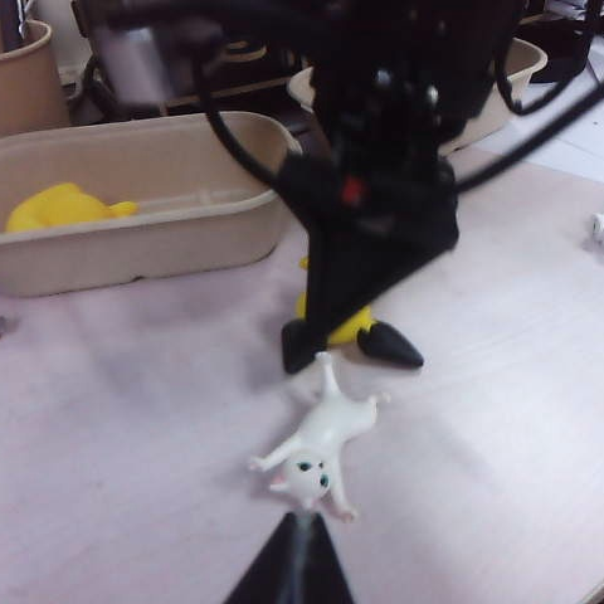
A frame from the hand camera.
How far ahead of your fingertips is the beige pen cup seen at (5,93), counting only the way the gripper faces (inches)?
Around 10.7 inches.
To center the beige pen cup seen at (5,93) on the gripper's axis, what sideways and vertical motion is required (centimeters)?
Left: 19.4 centimeters and up: 2.6 centimeters.
